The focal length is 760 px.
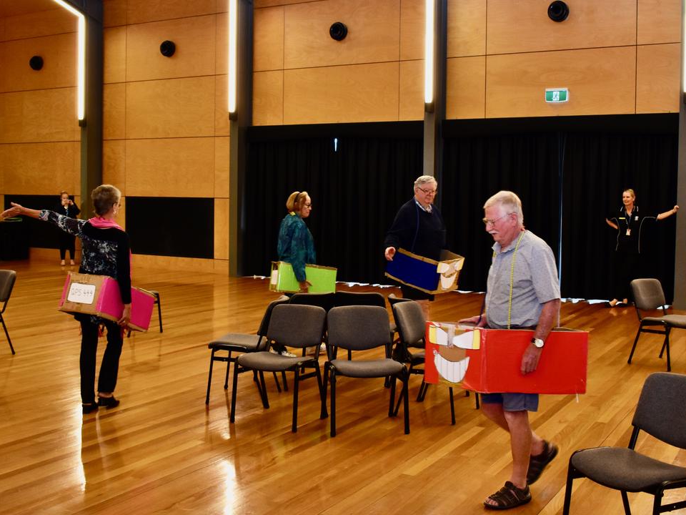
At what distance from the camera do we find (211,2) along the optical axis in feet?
45.2

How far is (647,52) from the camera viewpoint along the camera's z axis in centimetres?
1056

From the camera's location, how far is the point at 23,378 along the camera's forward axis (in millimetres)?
6120

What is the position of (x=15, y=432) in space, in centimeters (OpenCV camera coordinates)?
(-205, 109, 474)

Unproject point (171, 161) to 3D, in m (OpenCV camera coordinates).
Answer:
(-3.26, -1.82, 14.39)

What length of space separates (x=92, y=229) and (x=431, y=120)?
24.8 ft

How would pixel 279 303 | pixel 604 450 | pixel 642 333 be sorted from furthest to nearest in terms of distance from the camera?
pixel 642 333, pixel 279 303, pixel 604 450

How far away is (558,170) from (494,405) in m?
8.11

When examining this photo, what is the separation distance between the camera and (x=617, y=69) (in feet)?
35.2

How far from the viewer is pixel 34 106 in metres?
16.1

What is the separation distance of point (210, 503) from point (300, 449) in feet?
3.04

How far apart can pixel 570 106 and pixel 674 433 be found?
8.61 meters

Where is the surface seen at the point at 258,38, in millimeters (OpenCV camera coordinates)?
(-1505, -3878, 13474)

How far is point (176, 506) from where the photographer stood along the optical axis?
3.61 metres

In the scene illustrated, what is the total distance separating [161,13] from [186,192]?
3.42m

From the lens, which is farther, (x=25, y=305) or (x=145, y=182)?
(x=145, y=182)

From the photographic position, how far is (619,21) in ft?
35.0

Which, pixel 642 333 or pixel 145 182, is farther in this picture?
pixel 145 182

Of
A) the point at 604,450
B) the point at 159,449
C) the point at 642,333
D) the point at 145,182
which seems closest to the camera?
the point at 604,450

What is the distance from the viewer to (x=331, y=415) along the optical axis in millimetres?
4820

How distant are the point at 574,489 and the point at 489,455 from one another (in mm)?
635

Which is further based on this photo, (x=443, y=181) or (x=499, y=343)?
(x=443, y=181)

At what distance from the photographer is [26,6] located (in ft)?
51.7
